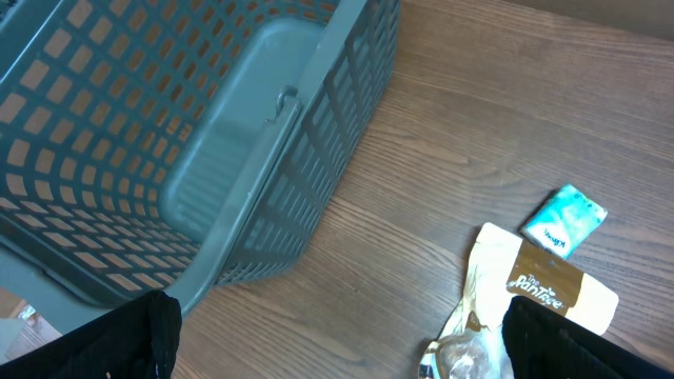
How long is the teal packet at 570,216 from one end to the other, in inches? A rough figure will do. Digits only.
3
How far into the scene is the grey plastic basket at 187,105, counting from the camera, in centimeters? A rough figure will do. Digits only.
47
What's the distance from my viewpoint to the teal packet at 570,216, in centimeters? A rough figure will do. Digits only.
38
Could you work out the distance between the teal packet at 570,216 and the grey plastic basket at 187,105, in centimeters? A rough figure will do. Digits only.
50
